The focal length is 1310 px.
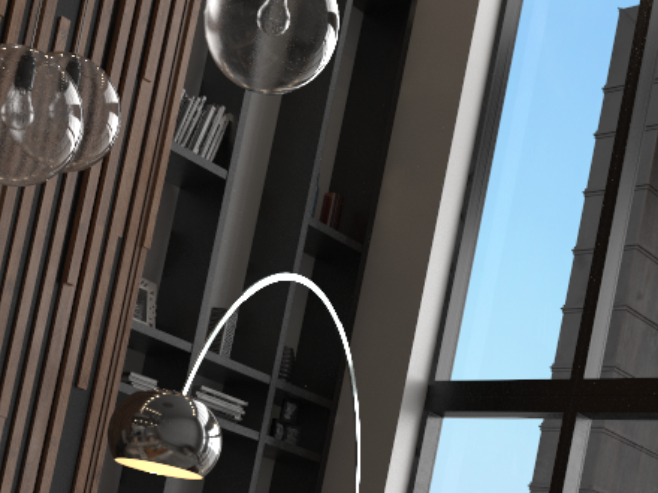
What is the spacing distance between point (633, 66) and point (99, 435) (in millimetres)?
2969

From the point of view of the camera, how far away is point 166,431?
3.48m

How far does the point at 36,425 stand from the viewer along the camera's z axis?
17.0 feet

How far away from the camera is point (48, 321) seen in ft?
17.3

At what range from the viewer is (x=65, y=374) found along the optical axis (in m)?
5.28

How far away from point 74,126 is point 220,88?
163 inches

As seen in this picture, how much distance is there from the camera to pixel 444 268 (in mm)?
6670

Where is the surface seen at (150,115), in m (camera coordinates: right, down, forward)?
(-0.75, -0.53, 5.76)

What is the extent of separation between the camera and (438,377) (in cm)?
653

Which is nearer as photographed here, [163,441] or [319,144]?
[163,441]

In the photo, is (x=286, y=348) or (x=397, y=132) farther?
(x=397, y=132)

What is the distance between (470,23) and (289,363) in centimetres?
190

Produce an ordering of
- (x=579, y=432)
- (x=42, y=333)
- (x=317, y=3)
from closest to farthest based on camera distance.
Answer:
(x=317, y=3) < (x=42, y=333) < (x=579, y=432)

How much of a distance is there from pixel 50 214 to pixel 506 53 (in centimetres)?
275

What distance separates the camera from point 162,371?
20.0 feet

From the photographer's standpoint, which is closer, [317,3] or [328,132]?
[317,3]

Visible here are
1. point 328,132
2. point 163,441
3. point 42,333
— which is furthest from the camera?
point 328,132

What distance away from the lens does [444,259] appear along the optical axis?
6.67 metres

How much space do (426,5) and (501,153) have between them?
905 mm

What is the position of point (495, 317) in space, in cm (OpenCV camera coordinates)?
(81, 34, 652)

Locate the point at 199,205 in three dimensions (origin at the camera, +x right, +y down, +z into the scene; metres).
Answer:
(-0.60, -0.18, 6.32)

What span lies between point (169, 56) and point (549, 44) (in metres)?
2.07

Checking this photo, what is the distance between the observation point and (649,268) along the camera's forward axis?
6027 mm
